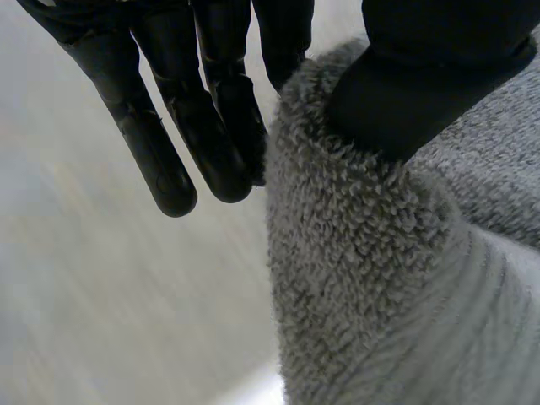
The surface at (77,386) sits 51 cm from the camera.
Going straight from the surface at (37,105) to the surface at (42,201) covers 15 cm.
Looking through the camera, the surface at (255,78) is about 62 cm away.
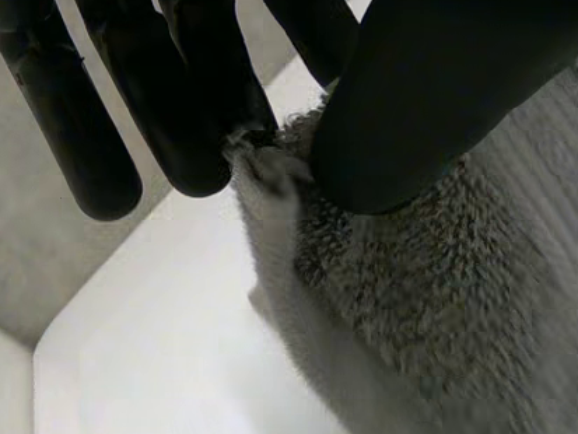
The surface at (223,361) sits 39 cm from the camera.
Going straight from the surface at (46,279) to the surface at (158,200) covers 17 cm.
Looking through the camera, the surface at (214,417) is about 35 cm away.
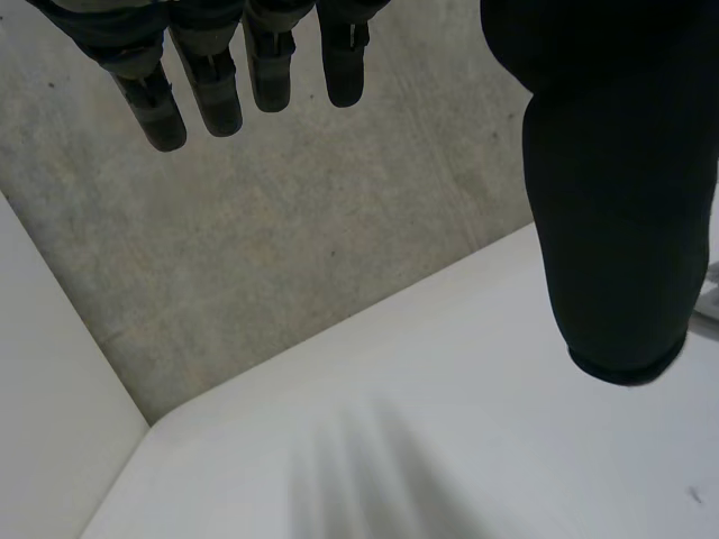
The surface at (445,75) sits 66 cm from the camera.
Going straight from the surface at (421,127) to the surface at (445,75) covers 8 cm.
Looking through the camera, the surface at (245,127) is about 62 cm away.
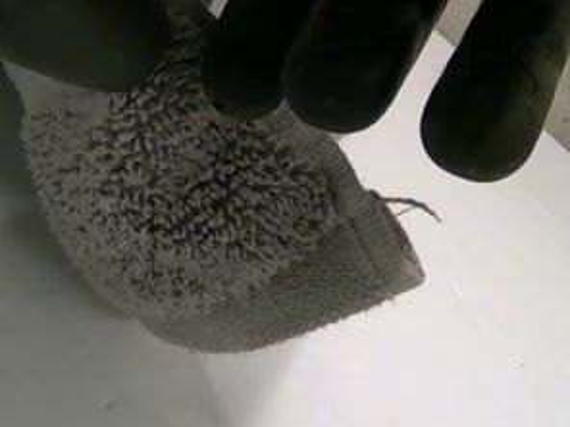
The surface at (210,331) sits 19 cm from the camera.
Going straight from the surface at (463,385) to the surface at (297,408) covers 10 cm.
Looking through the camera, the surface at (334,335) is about 28 cm away.
